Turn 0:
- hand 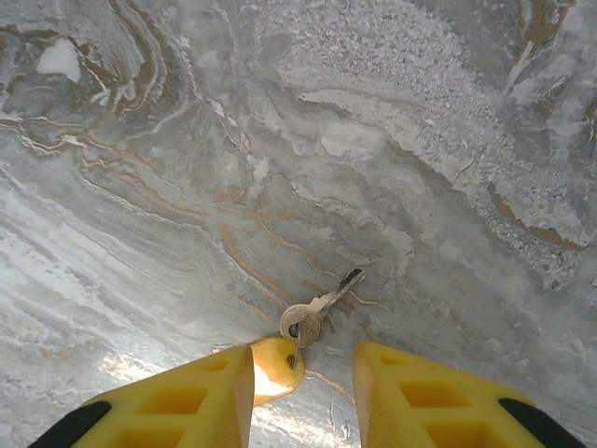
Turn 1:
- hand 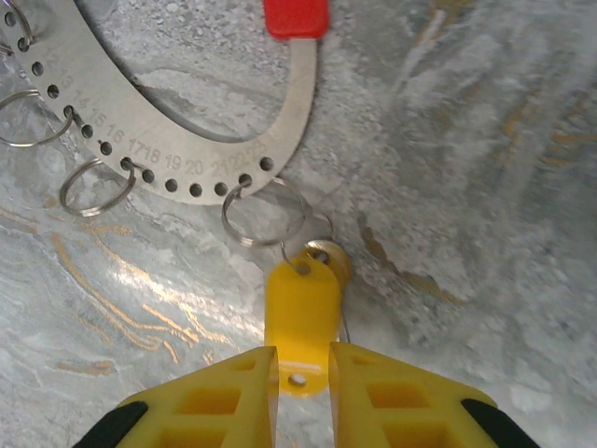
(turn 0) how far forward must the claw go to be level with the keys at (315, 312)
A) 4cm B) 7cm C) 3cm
A
